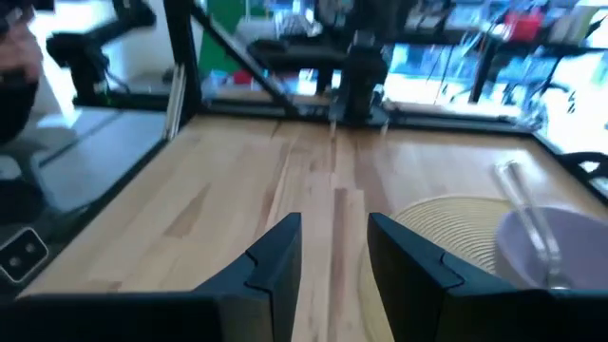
From where this photo was taken, how far away is point <554, 54>?
Answer:
197.2 cm
Report the depth value at the bowl at <563, 246>.
Answer:
33.0 cm
How far away from the viewer does point <520, 18> sit?
Answer:
192.1 cm
What's the depth to point <300, 298>?
Answer:
31.1 cm
Could you estimate how far point <582, 47> is from the camera?
Answer:
191.1 cm
What's the range from the camera to point <574, 25>?
Answer:
185.2 cm
